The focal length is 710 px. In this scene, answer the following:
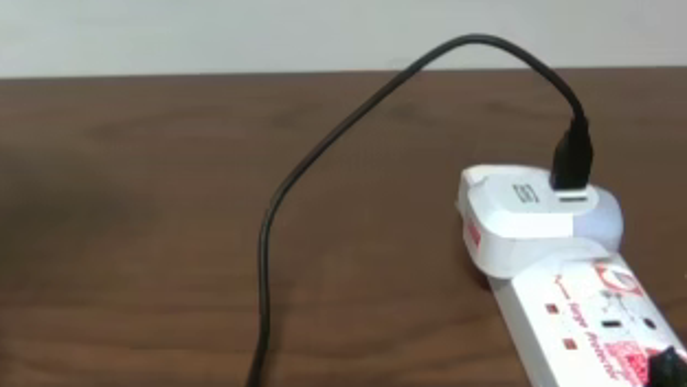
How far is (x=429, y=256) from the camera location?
40.1cm

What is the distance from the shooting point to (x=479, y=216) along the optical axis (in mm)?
357

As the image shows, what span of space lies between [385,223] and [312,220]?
0.043 meters

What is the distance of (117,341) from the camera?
1.106ft

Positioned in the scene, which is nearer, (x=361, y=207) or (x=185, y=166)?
(x=361, y=207)

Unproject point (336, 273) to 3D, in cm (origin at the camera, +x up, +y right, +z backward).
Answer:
(-4.3, -0.5, -38.6)

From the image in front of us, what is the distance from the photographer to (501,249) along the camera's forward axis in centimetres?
34.8

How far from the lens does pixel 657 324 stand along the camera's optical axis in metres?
0.317

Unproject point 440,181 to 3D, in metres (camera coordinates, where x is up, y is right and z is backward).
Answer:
(0.008, 0.060, -0.466)

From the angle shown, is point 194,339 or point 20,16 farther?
point 20,16

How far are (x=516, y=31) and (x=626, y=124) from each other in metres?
0.126

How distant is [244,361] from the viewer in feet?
1.079

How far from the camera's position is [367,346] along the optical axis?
1.116 ft

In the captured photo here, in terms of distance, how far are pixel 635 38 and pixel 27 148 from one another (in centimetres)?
49.6

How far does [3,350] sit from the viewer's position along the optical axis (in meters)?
0.329

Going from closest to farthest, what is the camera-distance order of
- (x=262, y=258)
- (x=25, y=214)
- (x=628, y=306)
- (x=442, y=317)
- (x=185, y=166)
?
(x=628, y=306)
(x=442, y=317)
(x=262, y=258)
(x=25, y=214)
(x=185, y=166)

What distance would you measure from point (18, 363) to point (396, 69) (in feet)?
1.309

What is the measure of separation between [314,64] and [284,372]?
0.341m

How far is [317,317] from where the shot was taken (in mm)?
355

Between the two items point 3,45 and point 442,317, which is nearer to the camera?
point 442,317

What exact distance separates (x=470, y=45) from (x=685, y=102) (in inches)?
6.62

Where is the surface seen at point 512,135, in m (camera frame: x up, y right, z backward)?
(0.041, 0.118, -0.520)

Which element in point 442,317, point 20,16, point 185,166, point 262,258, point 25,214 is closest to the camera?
point 442,317
